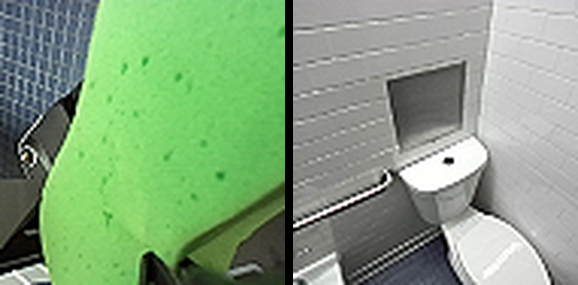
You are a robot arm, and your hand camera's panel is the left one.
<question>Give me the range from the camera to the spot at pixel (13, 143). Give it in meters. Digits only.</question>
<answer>1.122</answer>
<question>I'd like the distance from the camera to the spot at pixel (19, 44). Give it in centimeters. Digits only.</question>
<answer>97.5</answer>
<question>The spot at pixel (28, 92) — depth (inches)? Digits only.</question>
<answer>40.0</answer>
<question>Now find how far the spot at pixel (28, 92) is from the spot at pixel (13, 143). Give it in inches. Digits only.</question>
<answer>10.2</answer>
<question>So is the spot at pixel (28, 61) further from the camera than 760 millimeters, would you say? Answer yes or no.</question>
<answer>Yes</answer>
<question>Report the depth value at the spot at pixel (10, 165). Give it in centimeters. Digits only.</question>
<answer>116.6</answer>
